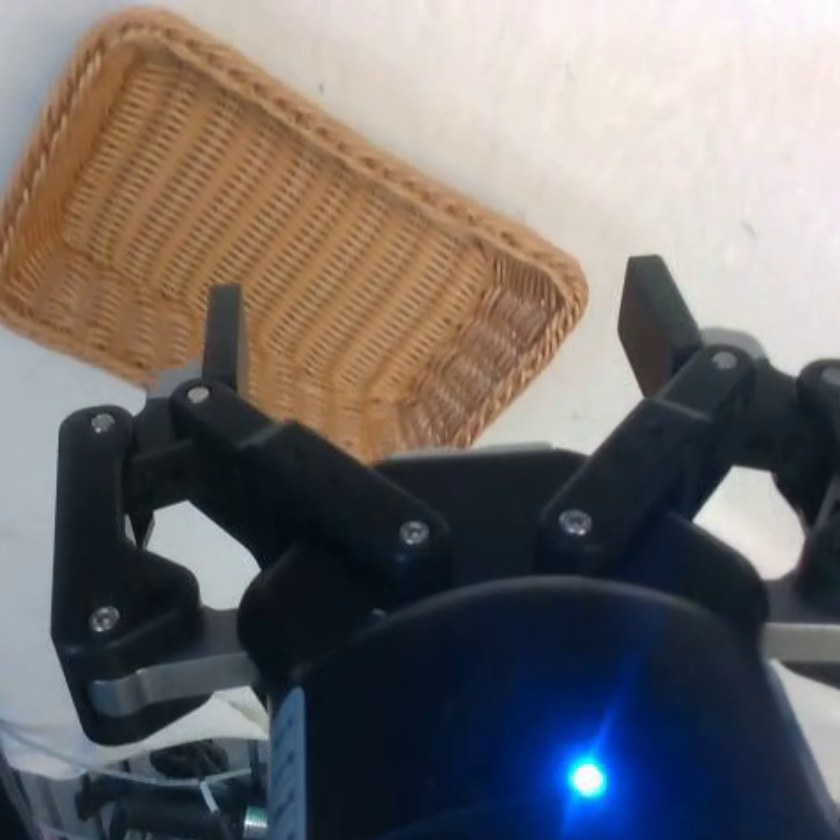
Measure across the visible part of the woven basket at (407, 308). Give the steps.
Real span ≈ 29.4 cm
Opposite edges: (34, 136), (495, 413)
Apparent span = √((495 − 34)² + (413 − 136)²) = 538 px
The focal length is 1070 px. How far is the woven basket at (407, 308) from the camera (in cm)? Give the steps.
Depth = focal length × real span / apparent span = 1070 × 29.4 / 538 = 58.5 cm
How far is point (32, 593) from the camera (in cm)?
83.6
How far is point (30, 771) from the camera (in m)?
0.993
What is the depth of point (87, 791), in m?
1.015
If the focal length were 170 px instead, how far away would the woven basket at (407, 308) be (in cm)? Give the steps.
Depth = focal length × real span / apparent span = 170 × 29.4 / 538 = 9.3 cm
